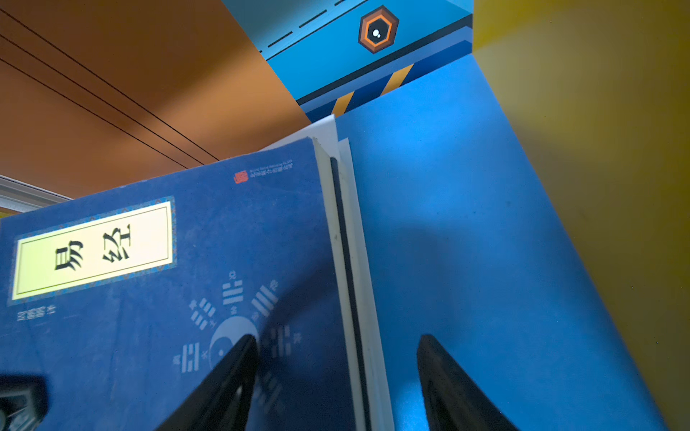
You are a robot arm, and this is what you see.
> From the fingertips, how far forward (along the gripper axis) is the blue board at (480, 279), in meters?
0.028 m
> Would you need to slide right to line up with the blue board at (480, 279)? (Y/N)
Y
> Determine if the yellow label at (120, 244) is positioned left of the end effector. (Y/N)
Y
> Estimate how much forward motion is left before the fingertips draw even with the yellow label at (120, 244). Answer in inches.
1.6 in
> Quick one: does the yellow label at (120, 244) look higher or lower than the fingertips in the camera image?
higher
